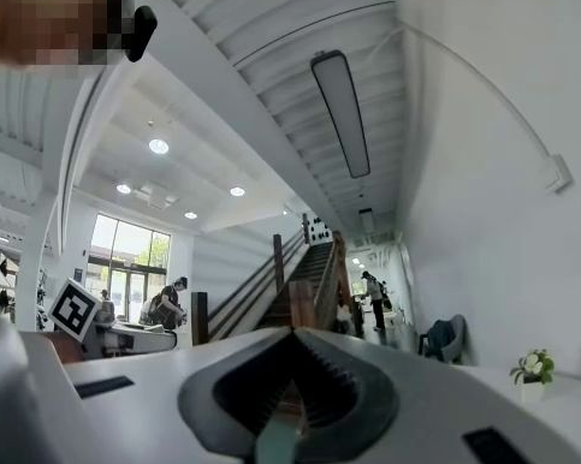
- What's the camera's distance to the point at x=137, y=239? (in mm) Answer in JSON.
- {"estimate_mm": 6373}
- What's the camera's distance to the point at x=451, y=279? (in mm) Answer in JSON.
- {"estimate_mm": 1226}
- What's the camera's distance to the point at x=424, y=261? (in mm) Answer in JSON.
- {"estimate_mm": 2056}
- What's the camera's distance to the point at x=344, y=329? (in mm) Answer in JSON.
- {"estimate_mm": 2410}
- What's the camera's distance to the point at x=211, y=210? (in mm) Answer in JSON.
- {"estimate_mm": 7601}
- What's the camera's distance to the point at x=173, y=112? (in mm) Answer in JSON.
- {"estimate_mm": 3753}
